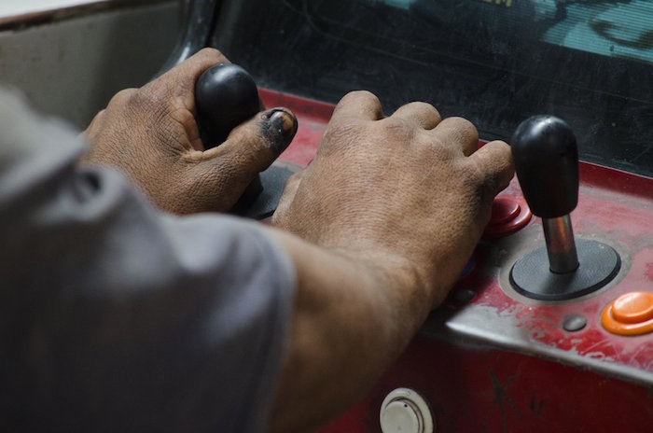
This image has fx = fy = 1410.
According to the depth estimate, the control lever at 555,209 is 20.1 in from the camera.
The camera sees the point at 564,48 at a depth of 23.7 in.
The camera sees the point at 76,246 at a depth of 15.7 in.
